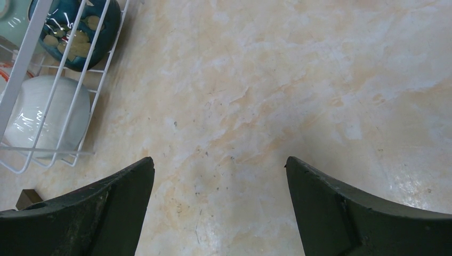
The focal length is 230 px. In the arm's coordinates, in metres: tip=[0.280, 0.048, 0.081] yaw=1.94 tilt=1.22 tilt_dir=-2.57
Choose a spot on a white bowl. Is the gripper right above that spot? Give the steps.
White bowl: at (25, 118)
Spot straight below the gripper: (258, 172)
Offset right in the image ~ -0.246 m
Offset up in the image ~ 0.065 m
Image right, in the arm's axes = (cos(yaw), sin(yaw)) = (cos(1.94), sin(1.94)) = (-0.361, 0.933)
Image up, in the arm's axes = (-sin(yaw), cos(yaw)) = (-0.933, -0.361)
Move = offset right * image right + offset up * image up = -0.246 * (-0.361, 0.933) + 0.065 * (-0.933, -0.361) = (0.028, -0.253) m
Goal = tip + move = (0.280, 0.048) + (0.028, -0.253) = (0.308, -0.205) m
Length of the move = sqrt(0.028**2 + (-0.253)**2) = 0.255 m
Lined up (within 0.02 m)? 0.255 >= 0.02, so no
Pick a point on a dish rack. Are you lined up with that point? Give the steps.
Dish rack: at (24, 57)
Spot straight below the gripper: (258, 172)
Offset right in the image ~ -0.190 m
Offset up in the image ~ 0.109 m
Image right, in the arm's axes = (cos(yaw), sin(yaw)) = (cos(1.94), sin(1.94)) = (-0.361, 0.933)
Image up, in the arm's axes = (-sin(yaw), cos(yaw)) = (-0.933, -0.361)
Move = offset right * image right + offset up * image up = -0.190 * (-0.361, 0.933) + 0.109 * (-0.933, -0.361) = (-0.033, -0.217) m
Goal = tip + move = (0.280, 0.048) + (-0.033, -0.217) = (0.247, -0.169) m
Length of the move = sqrt((-0.033)**2 + (-0.217)**2) = 0.219 m
Lined up (within 0.02 m)? 0.219 >= 0.02, so no
